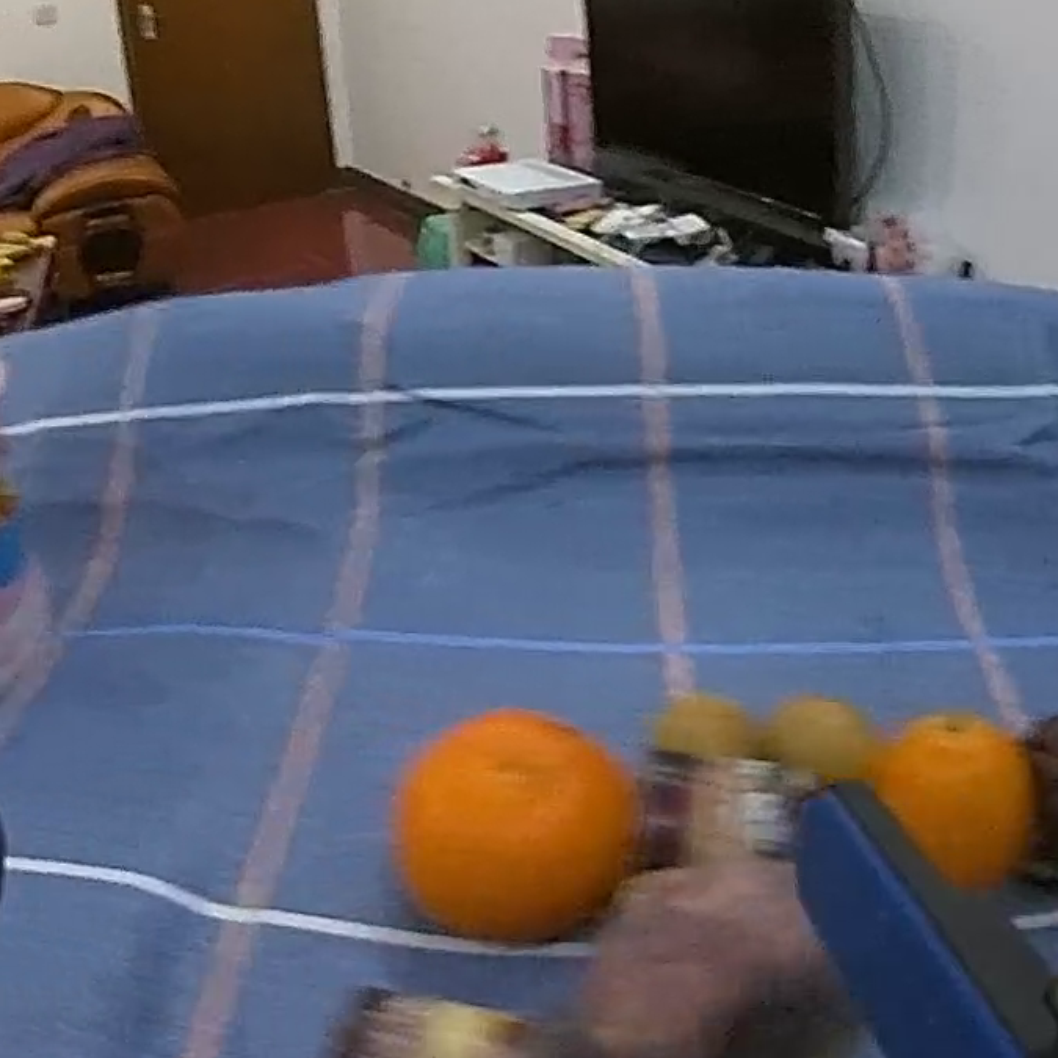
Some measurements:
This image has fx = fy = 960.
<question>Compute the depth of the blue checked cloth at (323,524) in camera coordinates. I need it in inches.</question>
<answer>Approx. 11.8 in.</answer>
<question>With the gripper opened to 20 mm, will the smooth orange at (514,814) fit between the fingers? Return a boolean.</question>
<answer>False</answer>
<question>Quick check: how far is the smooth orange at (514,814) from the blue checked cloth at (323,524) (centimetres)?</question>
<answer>Approx. 15.1 cm.</answer>
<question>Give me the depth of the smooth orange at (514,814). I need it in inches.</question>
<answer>Approx. 6.5 in.</answer>
